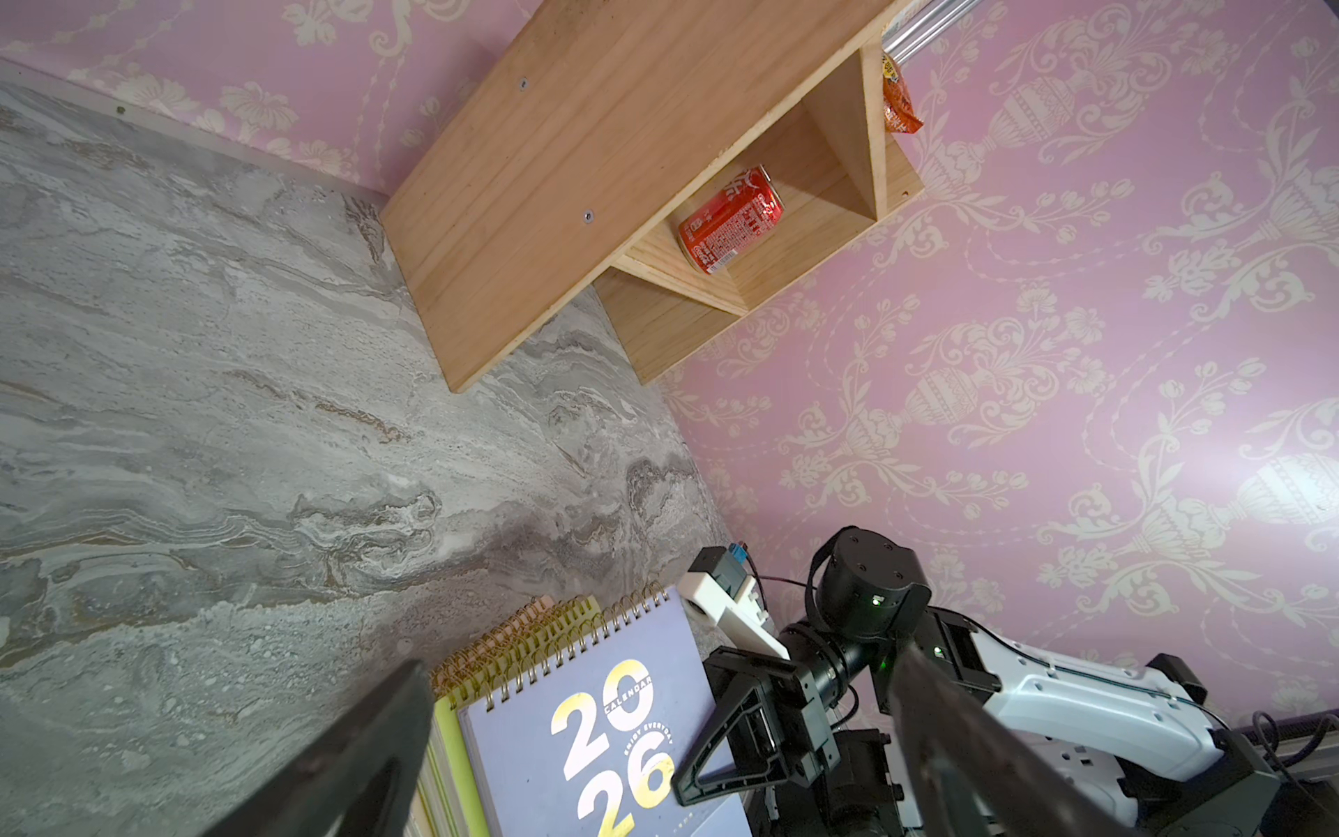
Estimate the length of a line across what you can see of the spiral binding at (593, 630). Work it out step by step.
Physical size: about 13.1 cm
Endpoints: (484, 698), (665, 586)
Size in pixels = sqrt((665 - 484)^2 + (698 - 586)^2) = 213 px
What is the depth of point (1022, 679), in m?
0.371
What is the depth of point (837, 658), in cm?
36.0
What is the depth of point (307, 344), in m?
0.361
